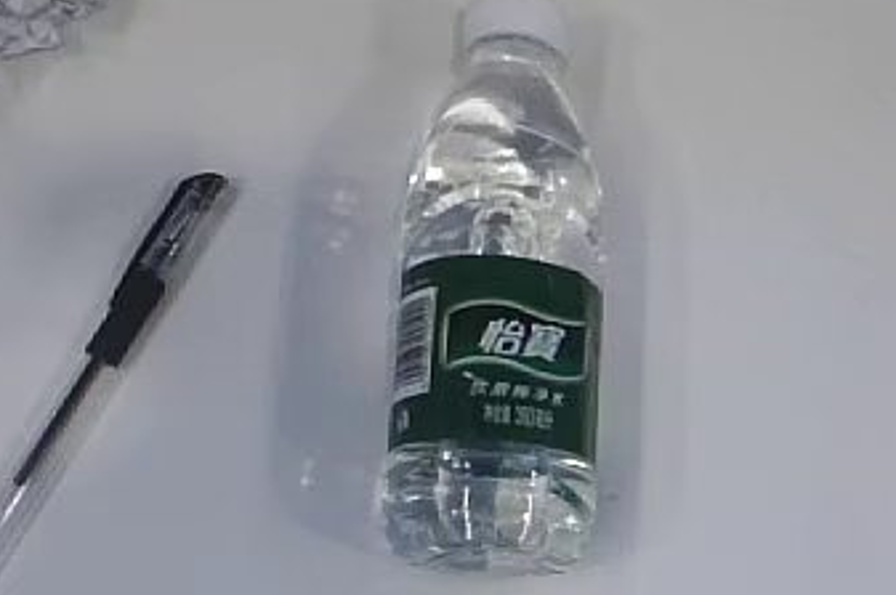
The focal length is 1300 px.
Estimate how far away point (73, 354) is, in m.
0.40
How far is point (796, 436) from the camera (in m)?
0.42
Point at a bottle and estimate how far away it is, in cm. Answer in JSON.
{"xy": [487, 487], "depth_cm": 35.2}
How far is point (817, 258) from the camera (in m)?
0.44
